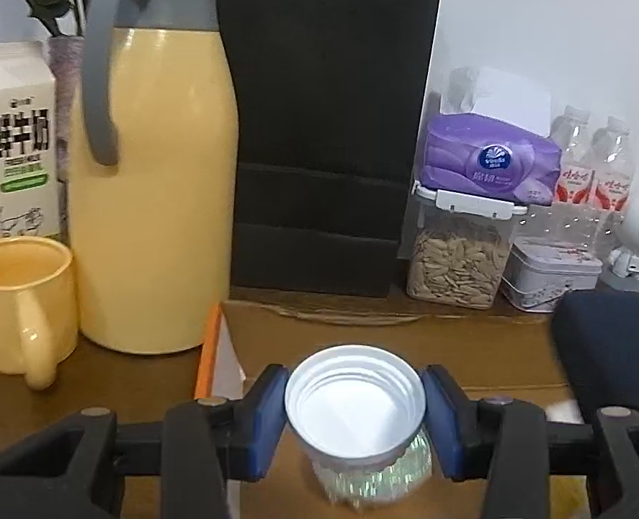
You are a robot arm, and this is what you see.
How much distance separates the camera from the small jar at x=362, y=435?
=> 131 mm
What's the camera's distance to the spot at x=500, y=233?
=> 528 mm
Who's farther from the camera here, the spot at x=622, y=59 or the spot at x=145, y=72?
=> the spot at x=622, y=59
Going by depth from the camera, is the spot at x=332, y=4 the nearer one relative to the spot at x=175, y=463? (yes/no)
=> no
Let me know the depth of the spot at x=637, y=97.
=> 608 mm
